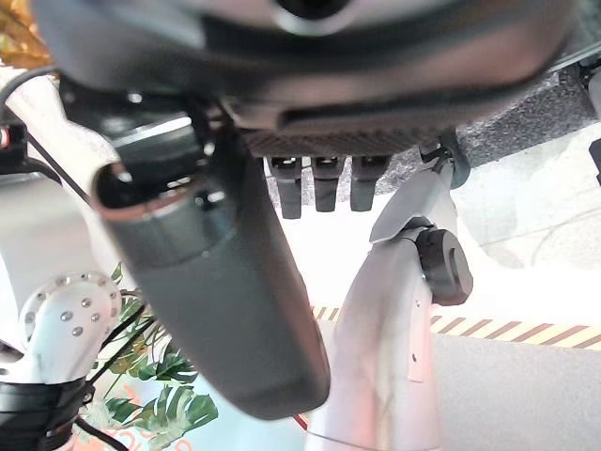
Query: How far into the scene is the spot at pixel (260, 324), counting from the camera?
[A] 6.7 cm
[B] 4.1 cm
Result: [A]
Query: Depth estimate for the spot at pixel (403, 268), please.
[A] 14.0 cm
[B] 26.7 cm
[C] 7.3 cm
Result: [B]
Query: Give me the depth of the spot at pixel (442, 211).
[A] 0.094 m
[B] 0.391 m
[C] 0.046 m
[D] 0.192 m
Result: [B]
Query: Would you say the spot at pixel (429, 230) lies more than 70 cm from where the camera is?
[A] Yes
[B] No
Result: [B]
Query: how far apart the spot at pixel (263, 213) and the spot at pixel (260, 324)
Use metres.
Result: 0.026 m
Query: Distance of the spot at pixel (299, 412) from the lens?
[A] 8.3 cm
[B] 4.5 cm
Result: [A]
